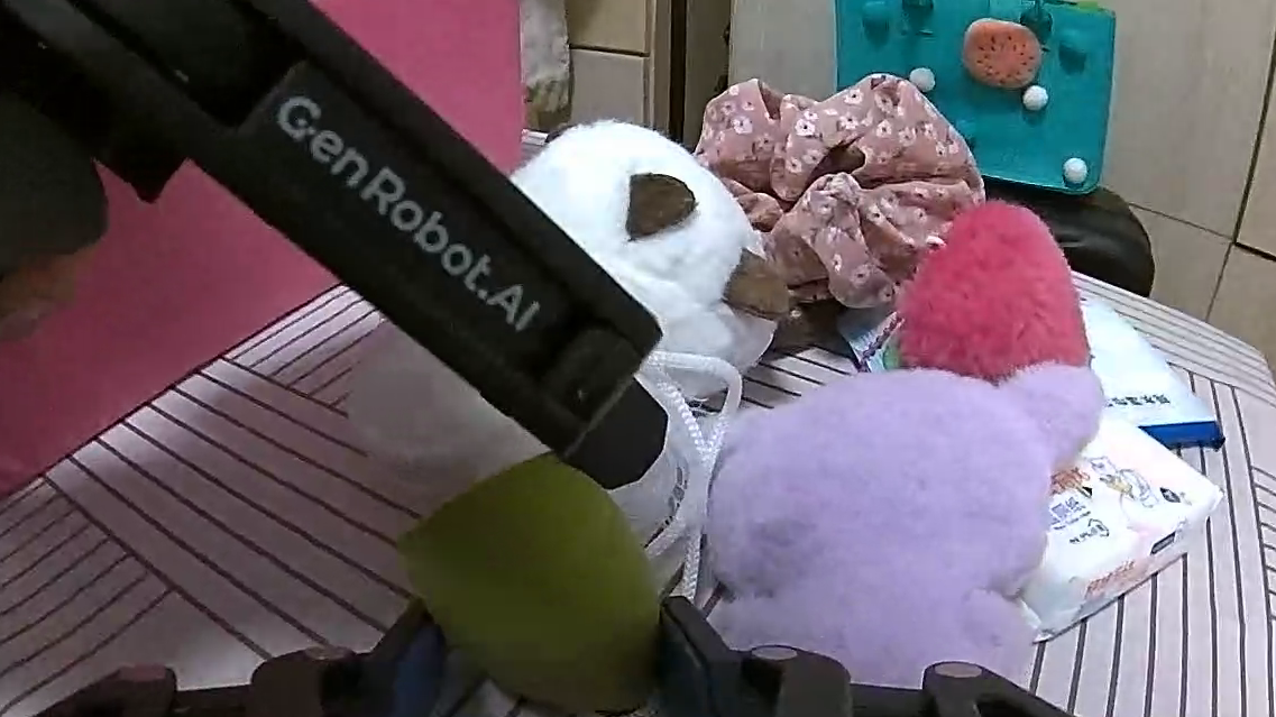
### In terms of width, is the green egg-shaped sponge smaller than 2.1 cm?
Nope.

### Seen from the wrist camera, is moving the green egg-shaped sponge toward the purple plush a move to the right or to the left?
right

